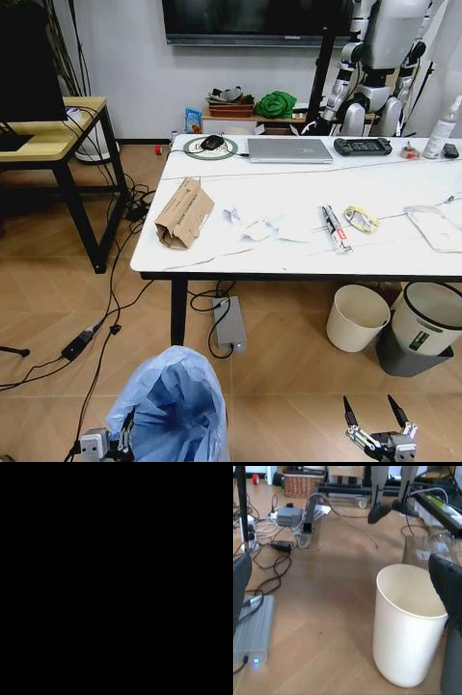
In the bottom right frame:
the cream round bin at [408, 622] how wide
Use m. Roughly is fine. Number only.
0.20
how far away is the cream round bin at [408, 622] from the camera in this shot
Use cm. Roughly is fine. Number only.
56
